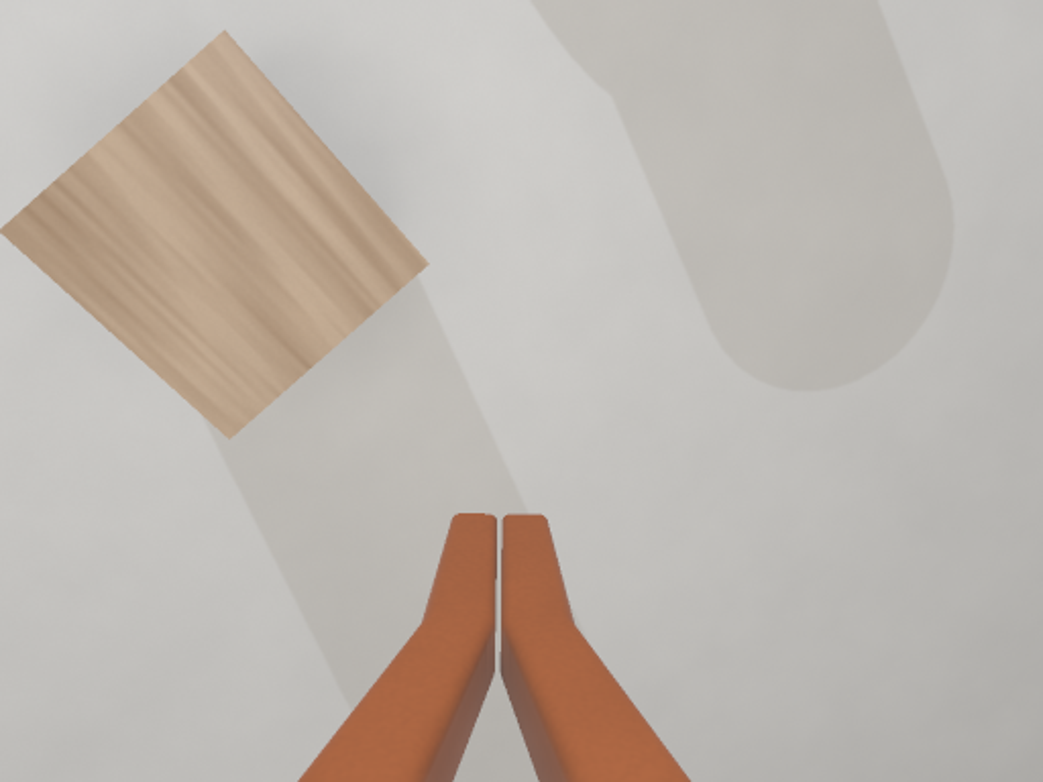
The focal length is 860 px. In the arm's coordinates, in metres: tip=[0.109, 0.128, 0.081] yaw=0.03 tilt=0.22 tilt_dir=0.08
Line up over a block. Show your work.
Block: pixel (218, 239)
Going straight down, the gripper lands at: (389, 308)
Error right in the picture ≈ -0.043 m
Error up in the picture ≈ 0.032 m
Picture right, in the arm's axes = (cos(yaw), sin(yaw)) = (cos(0.03), sin(0.03)) = (1.000, 0.030)
Picture up, in the arm's axes = (-sin(yaw), cos(yaw)) = (-0.030, 1.000)
Move = error right * picture right + error up * picture up = -0.043 * (1.000, 0.030) + 0.032 * (-0.030, 1.000) = (-0.044, 0.031) m
Goal = tip + move = (0.109, 0.128) + (-0.044, 0.031) = (0.065, 0.159) m
Distance to move = sqrt((-0.044)^2 + 0.031^2) = 0.054 m
Lined up before moving (within 0.02 m)? 0.054 >= 0.02, so no
